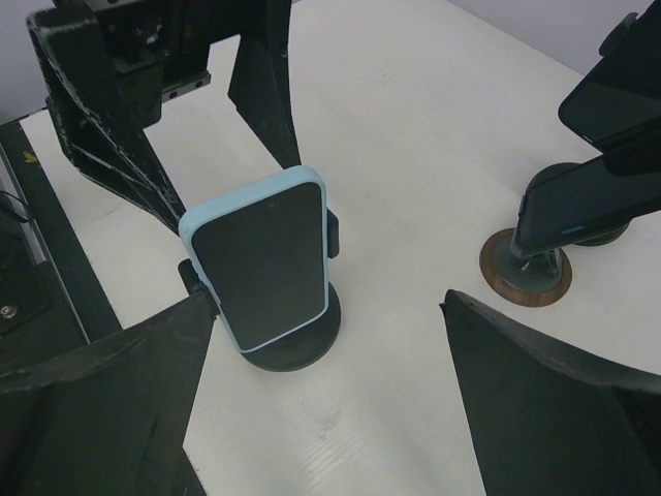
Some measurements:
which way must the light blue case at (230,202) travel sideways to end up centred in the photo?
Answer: right
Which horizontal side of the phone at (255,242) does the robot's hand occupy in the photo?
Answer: right
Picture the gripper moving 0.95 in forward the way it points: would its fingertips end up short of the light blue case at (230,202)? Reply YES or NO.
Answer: YES
